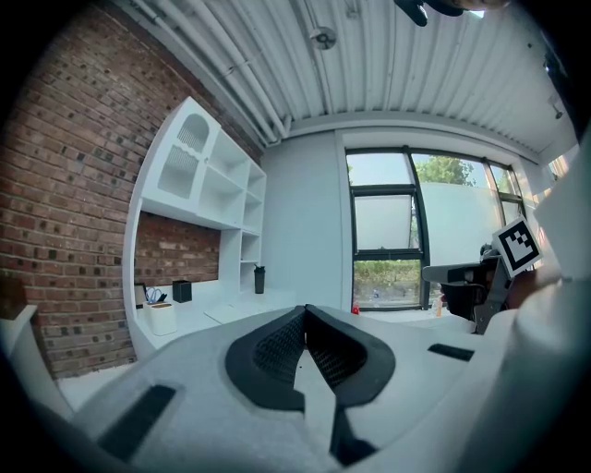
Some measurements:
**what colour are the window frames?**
The window frames are black.

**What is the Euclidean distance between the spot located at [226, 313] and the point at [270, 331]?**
0.69 m.

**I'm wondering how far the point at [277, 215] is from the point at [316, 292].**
0.94 m.

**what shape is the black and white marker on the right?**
Square, tilted

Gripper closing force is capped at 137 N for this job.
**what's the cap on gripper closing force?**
The closing force is capped at 137 N.

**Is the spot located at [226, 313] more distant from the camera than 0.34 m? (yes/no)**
Yes.

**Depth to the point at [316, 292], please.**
1.35 m.

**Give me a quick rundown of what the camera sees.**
It's a wide fisheye view of a bright room, with a brick wall and a white shelving unit on the left and large windows towards the right. A gripper with dark ridged pads is in the foreground, and a black and white marker sits on some equipment at the right. Pipes run along the ribbed ceiling.

